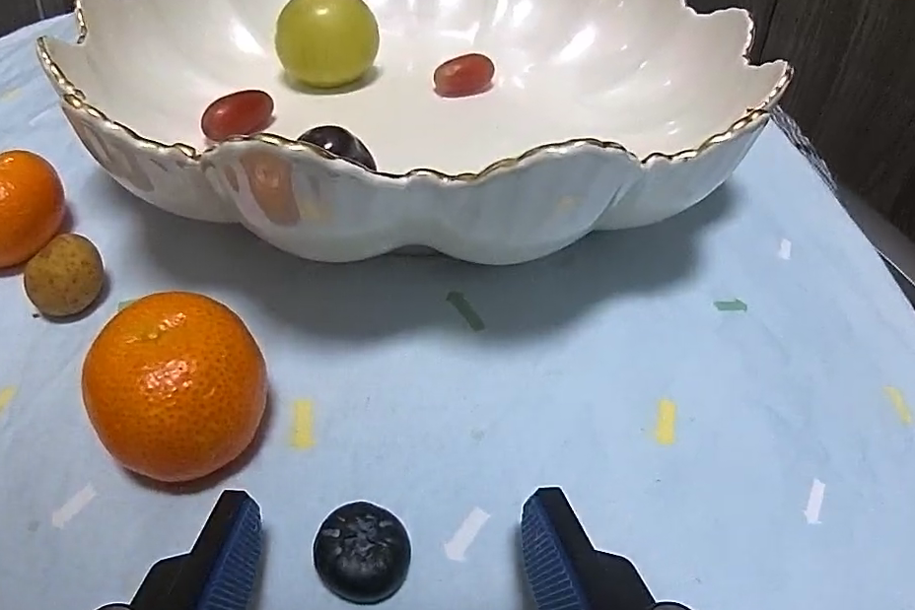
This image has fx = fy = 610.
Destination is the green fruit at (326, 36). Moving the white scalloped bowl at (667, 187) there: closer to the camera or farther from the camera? Farther
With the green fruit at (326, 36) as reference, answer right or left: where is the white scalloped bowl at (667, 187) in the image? Right
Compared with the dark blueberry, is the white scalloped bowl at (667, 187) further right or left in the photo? Right
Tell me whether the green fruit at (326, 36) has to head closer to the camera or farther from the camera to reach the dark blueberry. Closer
